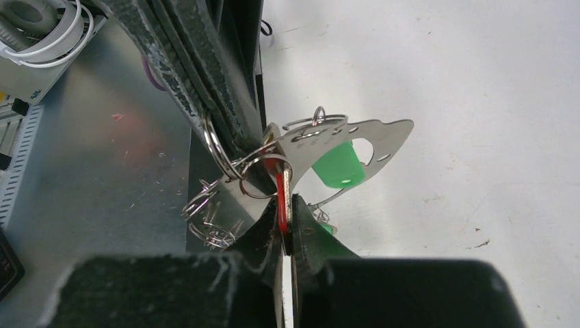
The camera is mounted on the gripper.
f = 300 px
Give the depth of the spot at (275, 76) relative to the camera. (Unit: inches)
Looks like 19 inches.
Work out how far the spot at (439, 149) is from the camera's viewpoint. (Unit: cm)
Roughly 38 centimetres.
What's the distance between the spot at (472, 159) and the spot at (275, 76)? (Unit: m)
Just about 0.31 metres.
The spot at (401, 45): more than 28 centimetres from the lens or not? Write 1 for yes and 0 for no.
1
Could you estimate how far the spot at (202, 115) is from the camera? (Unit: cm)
Maybe 9 centimetres.
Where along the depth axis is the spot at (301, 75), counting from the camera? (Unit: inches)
Around 19 inches.
